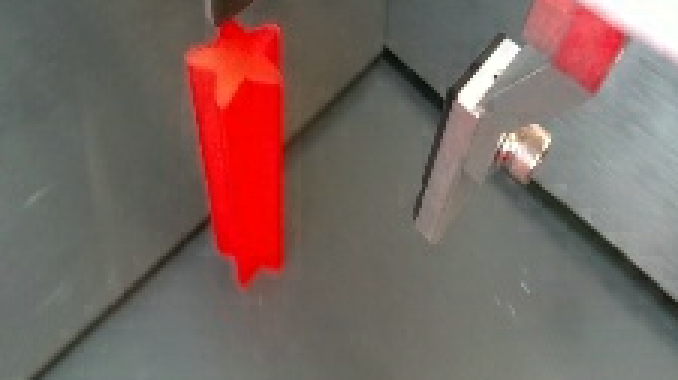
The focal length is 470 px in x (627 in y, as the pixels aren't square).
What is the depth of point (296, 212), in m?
0.260
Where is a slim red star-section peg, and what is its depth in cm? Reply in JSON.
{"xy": [236, 79], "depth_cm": 16.2}
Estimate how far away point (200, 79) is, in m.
0.170
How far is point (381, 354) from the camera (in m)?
0.225
